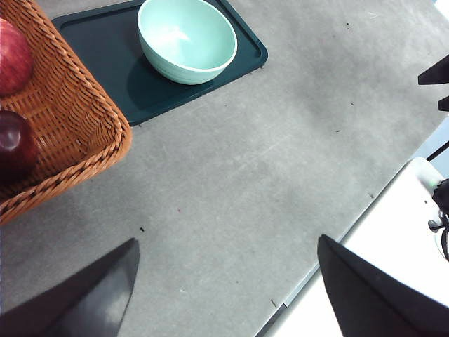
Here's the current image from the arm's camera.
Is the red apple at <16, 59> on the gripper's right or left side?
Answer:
Hmm, left.
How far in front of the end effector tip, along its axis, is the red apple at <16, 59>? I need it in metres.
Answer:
Approx. 0.194 m.
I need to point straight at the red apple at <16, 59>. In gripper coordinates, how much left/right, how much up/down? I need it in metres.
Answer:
The in-plane displacement from the gripper axis to the red apple at <16, 59> amounts to 0.190 m to the left and 0.063 m up.
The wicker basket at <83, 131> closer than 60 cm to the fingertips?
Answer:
Yes.
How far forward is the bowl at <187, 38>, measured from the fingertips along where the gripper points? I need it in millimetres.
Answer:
Looks like 369 mm.
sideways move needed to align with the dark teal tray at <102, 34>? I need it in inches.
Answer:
6.3 in to the left to line up with the dark teal tray at <102, 34>.
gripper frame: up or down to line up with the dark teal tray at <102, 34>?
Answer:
To aim directly at the dark teal tray at <102, 34>, the end effector must shift, in its own frame, up.
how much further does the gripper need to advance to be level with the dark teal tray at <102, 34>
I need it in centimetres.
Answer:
The dark teal tray at <102, 34> is 33.0 cm ahead.
